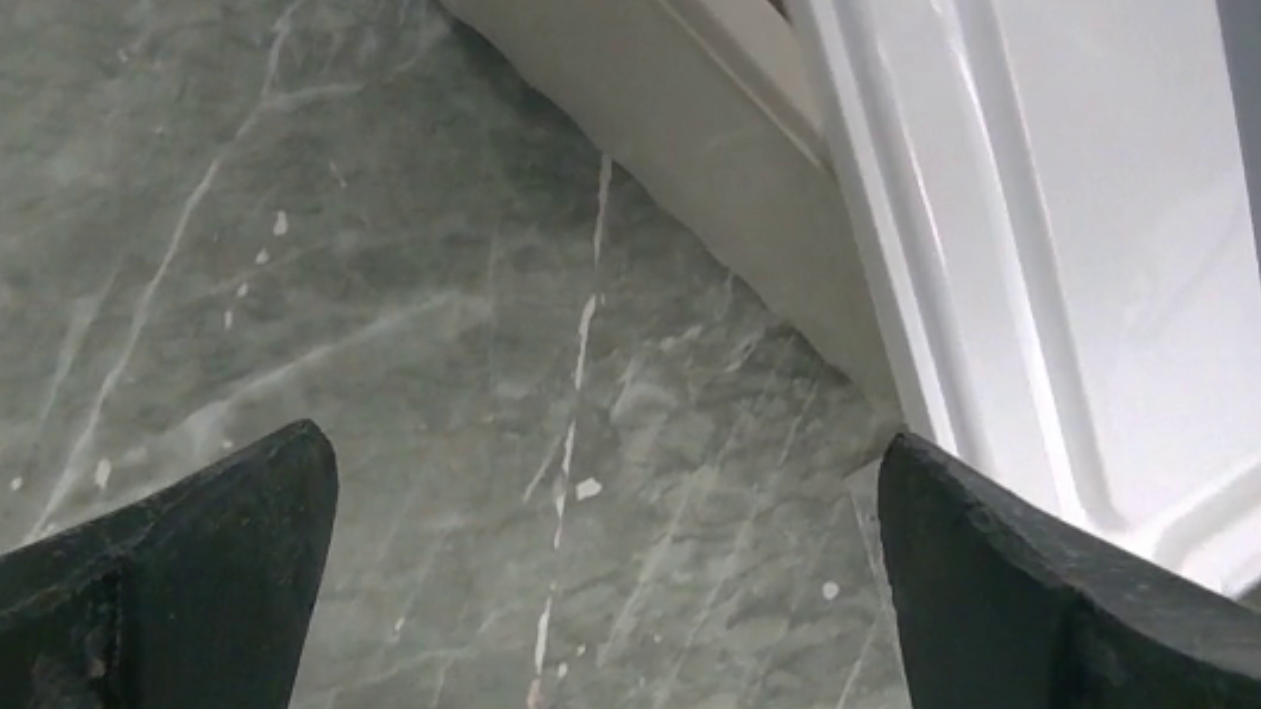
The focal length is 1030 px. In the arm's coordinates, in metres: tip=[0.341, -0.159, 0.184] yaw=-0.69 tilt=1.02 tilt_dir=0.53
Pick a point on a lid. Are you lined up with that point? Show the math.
Lid: pixel (1176, 10)
Going straight down, the gripper lands at: (326, 401)
Error right in the image: about 0.117 m
Error up in the image: about 0.083 m
Image right, in the arm's axes = (cos(yaw), sin(yaw)) = (cos(-0.69), sin(-0.69)) = (0.771, -0.637)
Image up, in the arm's axes = (-sin(yaw), cos(yaw)) = (0.637, 0.771)
Move = error right * image right + error up * image up = 0.117 * (0.771, -0.637) + 0.083 * (0.637, 0.771) = (0.143, -0.011) m
Target = tip + move = (0.341, -0.159) + (0.143, -0.011) = (0.484, -0.170) m
Length of the move = sqrt(0.143^2 + (-0.011)^2) = 0.143 m
Lined up (within 0.02 m)? 0.143 >= 0.02, so no
